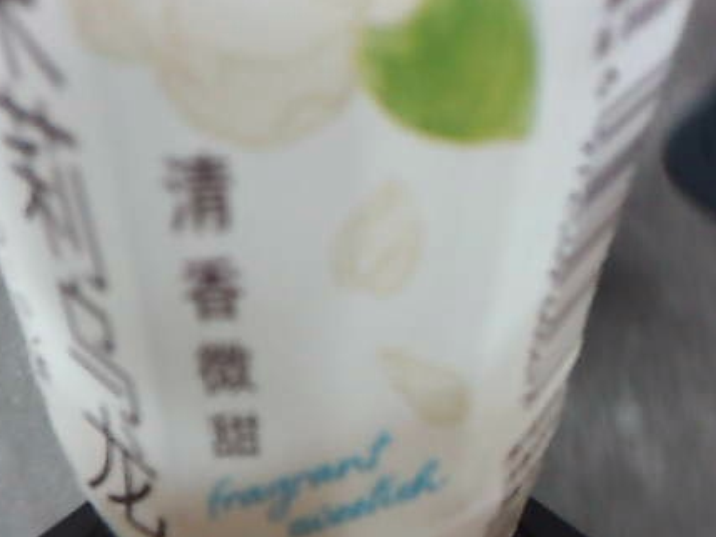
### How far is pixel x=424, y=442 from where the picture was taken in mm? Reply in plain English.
The camera is separated from pixel x=424, y=442 by 63mm.

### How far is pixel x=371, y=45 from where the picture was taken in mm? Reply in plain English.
The camera is separated from pixel x=371, y=45 by 43mm.

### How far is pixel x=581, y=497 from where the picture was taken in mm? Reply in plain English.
The camera is separated from pixel x=581, y=497 by 269mm.

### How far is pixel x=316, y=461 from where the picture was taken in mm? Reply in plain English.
The camera is separated from pixel x=316, y=461 by 61mm.

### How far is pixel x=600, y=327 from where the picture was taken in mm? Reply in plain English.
The camera is separated from pixel x=600, y=327 by 288mm.

